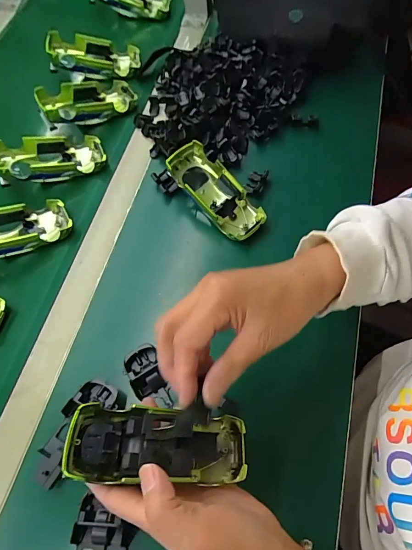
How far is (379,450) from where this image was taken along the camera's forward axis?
28.0 centimetres

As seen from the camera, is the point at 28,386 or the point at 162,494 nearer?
the point at 162,494

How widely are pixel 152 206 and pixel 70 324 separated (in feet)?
0.611

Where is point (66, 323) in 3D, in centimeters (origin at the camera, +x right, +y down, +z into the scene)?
(-15.2, 6.0, 38.1)

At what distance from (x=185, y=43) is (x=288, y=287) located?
2.040 ft

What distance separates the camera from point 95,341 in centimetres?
37.6

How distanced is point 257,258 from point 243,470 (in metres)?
0.248

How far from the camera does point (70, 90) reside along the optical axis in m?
0.545

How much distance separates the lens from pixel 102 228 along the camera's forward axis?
44.0 centimetres

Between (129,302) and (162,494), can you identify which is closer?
(162,494)

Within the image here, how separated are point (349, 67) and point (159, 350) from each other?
54.4 cm

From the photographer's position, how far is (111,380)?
360 millimetres

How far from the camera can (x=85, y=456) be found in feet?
0.755

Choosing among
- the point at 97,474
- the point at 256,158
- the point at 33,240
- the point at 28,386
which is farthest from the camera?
the point at 256,158

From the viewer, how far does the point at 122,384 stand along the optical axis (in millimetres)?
358

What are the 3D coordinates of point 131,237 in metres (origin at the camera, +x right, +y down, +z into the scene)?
(-0.090, -0.040, 0.437)

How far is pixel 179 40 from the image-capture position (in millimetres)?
679

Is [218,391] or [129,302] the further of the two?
[129,302]

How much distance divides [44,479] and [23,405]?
0.084m

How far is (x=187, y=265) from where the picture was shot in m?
0.414

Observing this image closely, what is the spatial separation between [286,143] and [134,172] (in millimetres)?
215

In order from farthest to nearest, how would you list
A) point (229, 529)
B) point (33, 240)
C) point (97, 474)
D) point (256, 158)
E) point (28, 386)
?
point (256, 158)
point (33, 240)
point (28, 386)
point (97, 474)
point (229, 529)

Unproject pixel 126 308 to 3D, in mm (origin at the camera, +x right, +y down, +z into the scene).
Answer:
(-89, 43, 389)
